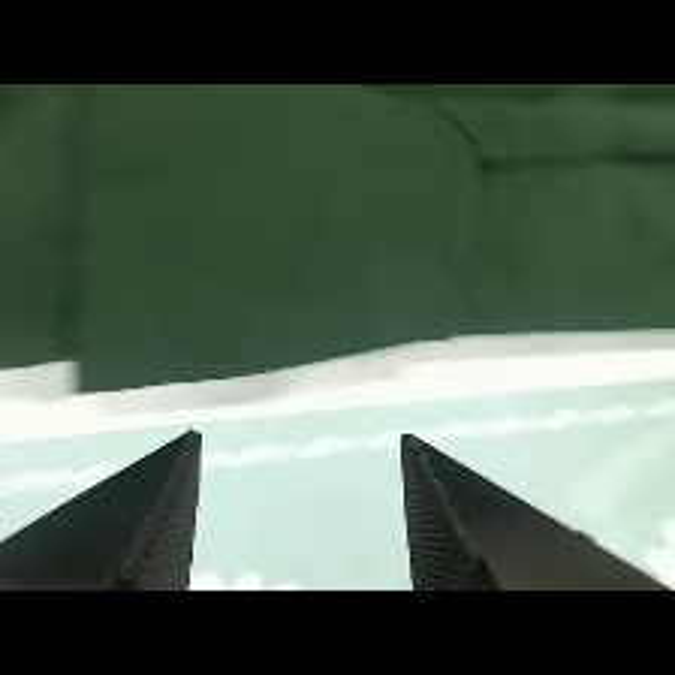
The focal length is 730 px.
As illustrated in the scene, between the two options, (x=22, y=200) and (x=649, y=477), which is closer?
(x=22, y=200)

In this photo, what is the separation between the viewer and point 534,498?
393 mm

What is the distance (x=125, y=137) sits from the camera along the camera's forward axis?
0.306 m

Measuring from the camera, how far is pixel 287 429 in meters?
0.344

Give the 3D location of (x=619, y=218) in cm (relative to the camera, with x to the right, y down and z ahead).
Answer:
(16.6, -7.1, 39.4)

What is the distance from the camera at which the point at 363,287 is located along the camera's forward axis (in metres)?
0.349

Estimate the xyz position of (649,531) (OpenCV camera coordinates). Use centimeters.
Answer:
(19.5, 10.7, 42.1)

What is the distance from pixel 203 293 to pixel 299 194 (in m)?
0.064

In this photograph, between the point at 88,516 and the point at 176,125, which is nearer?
the point at 88,516

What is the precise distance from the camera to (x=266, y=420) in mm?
340

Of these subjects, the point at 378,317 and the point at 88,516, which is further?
the point at 378,317

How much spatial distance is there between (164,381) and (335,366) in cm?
8.2

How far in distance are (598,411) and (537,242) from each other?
0.333ft

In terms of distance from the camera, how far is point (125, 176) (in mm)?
310

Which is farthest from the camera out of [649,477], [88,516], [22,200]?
[649,477]

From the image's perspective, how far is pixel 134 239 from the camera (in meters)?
0.313

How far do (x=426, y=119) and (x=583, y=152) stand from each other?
93mm

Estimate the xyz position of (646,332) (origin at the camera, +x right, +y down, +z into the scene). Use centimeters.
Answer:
(18.7, -0.9, 40.7)

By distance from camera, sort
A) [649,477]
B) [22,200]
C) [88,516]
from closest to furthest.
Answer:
1. [88,516]
2. [22,200]
3. [649,477]

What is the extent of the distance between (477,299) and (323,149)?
0.359 ft

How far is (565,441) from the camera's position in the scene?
396 mm

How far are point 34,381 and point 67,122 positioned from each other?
109mm

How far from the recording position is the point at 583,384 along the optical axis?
1.301 ft
